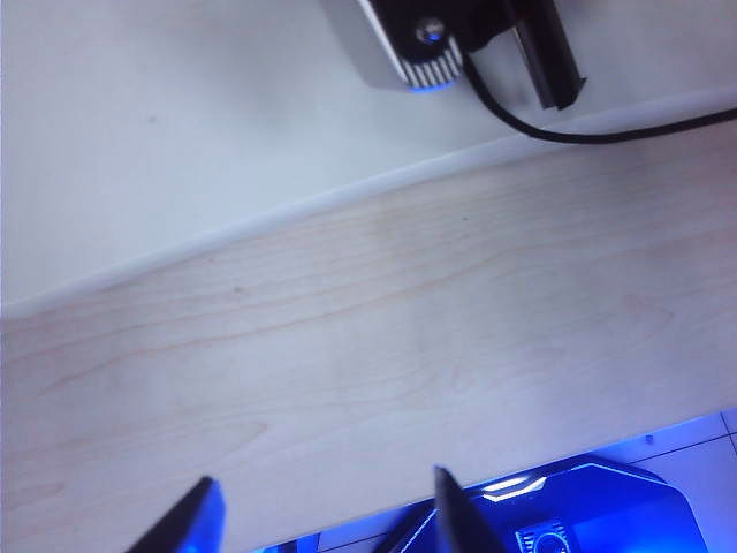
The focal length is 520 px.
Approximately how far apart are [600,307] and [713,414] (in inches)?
3.41

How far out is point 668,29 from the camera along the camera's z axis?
275 millimetres

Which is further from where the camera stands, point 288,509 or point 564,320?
point 564,320

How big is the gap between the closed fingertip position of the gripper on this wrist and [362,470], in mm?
177

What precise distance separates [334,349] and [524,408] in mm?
105

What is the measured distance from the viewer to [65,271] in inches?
8.89

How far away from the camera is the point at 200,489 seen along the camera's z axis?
90 mm

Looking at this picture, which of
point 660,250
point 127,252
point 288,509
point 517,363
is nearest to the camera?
point 127,252

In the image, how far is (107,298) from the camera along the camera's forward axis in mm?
277

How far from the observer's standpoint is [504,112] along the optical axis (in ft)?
0.828

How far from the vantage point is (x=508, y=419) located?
273 mm

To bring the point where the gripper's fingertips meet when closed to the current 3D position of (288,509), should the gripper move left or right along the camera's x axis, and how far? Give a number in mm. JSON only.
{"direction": "left", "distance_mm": 35}

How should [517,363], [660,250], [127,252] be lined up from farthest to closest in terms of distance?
[660,250], [517,363], [127,252]

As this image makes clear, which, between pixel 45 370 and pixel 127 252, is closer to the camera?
pixel 127 252

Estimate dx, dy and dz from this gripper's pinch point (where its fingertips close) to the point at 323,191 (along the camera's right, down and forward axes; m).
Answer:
(-0.016, -0.078, 0.147)

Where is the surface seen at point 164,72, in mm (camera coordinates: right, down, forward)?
(-104, -99, 254)

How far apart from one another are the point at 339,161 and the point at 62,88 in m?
0.136

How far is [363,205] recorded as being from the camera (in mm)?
300

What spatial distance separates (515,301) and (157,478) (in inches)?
8.07

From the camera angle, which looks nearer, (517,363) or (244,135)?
(244,135)

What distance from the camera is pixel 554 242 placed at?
30.1 cm

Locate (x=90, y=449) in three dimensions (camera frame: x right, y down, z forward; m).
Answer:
(-0.141, 0.084, 0.257)

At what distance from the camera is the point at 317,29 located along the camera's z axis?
0.868 feet

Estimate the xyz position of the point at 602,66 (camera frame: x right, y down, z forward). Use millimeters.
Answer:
(114, -107, 267)

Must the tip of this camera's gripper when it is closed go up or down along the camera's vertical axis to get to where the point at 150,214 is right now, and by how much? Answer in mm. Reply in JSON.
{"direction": "up", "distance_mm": 66}

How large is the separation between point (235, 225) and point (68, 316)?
11.2 centimetres

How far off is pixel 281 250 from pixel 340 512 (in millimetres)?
139
